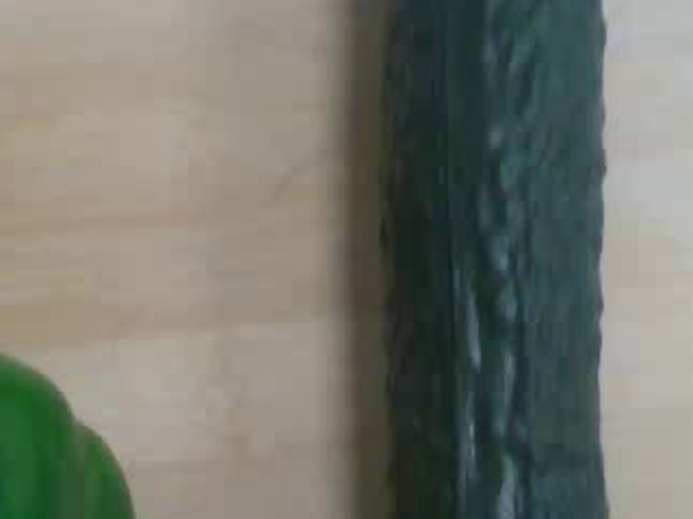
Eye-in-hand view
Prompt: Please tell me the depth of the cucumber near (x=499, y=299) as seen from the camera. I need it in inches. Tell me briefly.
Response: It's roughly 8.3 inches from the lens.

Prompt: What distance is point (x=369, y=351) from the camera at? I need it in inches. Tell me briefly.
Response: That's 10.0 inches.

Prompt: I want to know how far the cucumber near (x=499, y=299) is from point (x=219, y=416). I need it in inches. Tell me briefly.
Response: Best guess: 2.5 inches.

